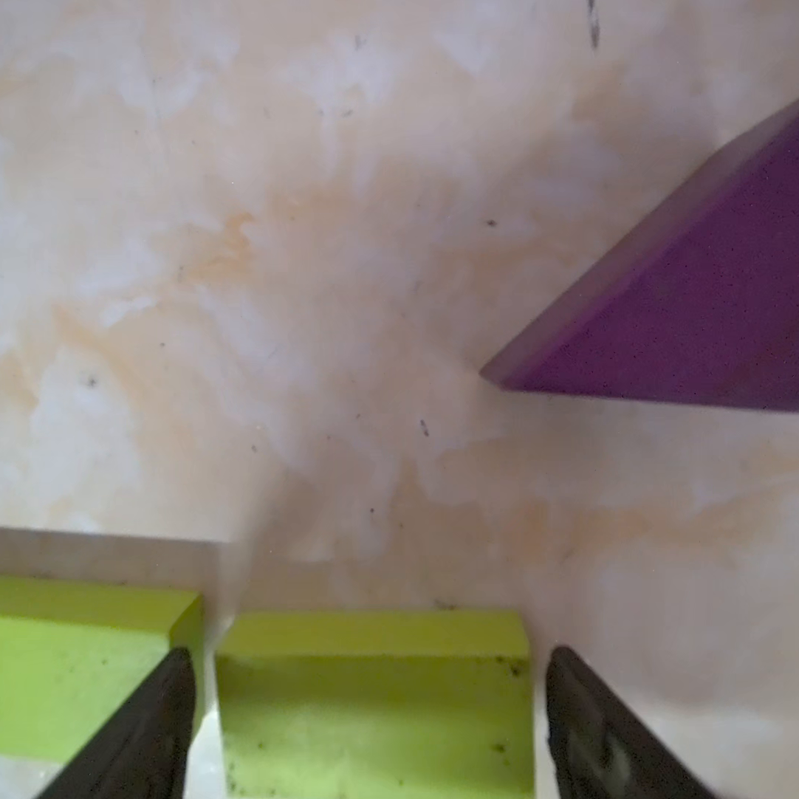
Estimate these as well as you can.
What is the distance between the camera and the lime brick located at 380,707 in centimeters? Number only.
9.3

In the tool frame, what is the left/right and up/down move toward the lime brick located at 380,707 in centimeters?
right by 0.3; down by 0.1

